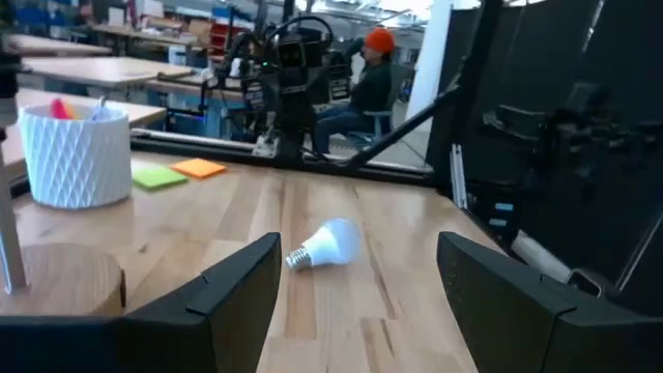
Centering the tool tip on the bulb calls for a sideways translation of 0.019 metres left.
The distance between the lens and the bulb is 0.396 metres.
